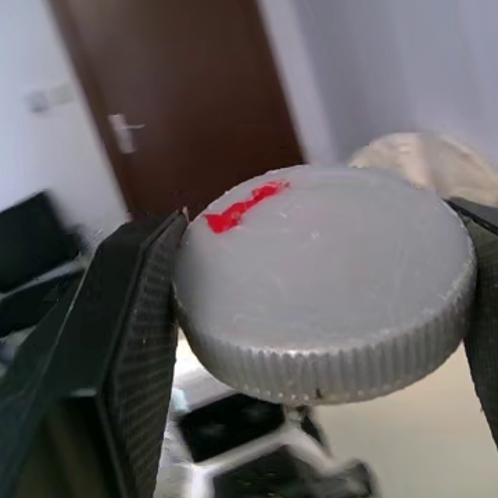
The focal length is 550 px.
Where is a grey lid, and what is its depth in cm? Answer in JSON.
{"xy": [330, 290], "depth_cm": 8.1}
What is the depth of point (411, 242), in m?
0.088
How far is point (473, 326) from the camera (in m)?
0.089
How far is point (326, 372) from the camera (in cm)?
7.3
